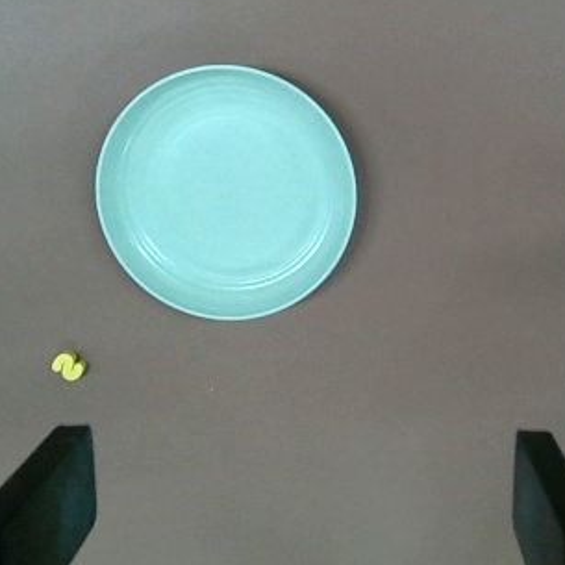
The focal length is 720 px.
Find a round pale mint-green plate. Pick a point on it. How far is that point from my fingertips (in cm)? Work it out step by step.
Where the fingertips would meet: at (311, 447), depth ≈ 16.4 cm
Round pale mint-green plate: at (225, 182), depth ≈ 56.4 cm
Ahead = object depth − fingertip depth = 56.4 − 16.4 = 40.0 cm
Right of the fingertips ≈ -9.4 cm
Down from the fingertips ≈ -6.3 cm
Distance = √(ahead² + right² + down²) = √(40.0² + (-9.4)² + (-6.3)²) = 41.6 cm
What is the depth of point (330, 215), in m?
0.561
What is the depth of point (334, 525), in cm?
63.2
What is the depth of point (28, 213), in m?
0.576
